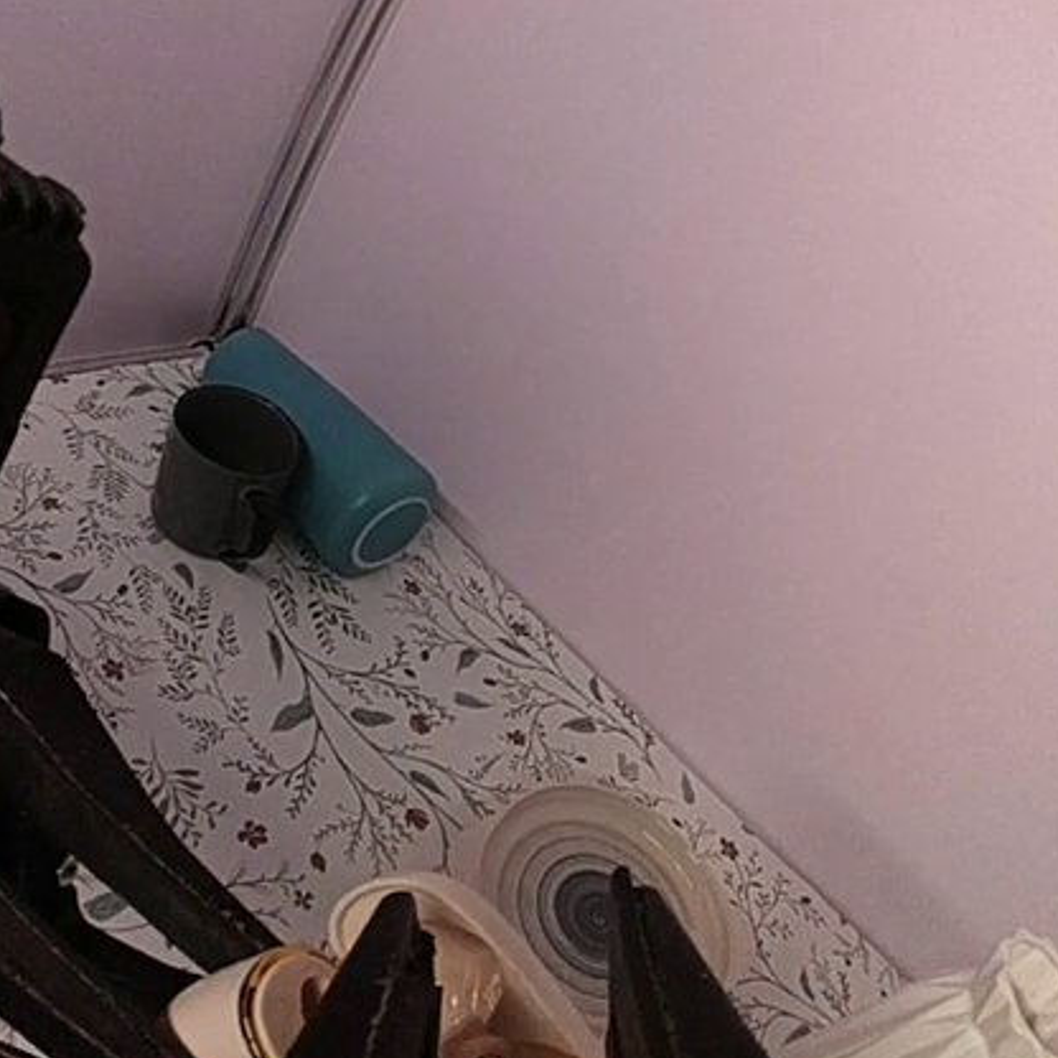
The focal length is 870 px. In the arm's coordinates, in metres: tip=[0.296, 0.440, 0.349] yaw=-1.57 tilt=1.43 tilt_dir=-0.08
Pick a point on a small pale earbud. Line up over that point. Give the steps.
Small pale earbud: pixel (499, 1051)
Where the gripper would land: (488, 949)
Gap right in the picture ≈ 0.004 m
Gap up in the picture ≈ -0.012 m
Picture right, in the arm's axes = (cos(yaw), sin(yaw)) = (cos(-1.57), sin(-1.57)) = (0.001, -1.000)
Picture up, in the arm's axes = (-sin(yaw), cos(yaw)) = (1.000, 0.001)
Move = gap right * picture right + gap up * picture up = 0.004 * (0.001, -1.000) + (-0.012) * (1.000, 0.001) = (-0.012, -0.004) m
Target = tip + move = (0.296, 0.440) + (-0.012, -0.004) = (0.284, 0.436) m
Distance to move = sqrt((-0.012)^2 + (-0.004)^2) = 0.013 m
Already lined up (within 0.02 m)? 0.013 < 0.02, so yes
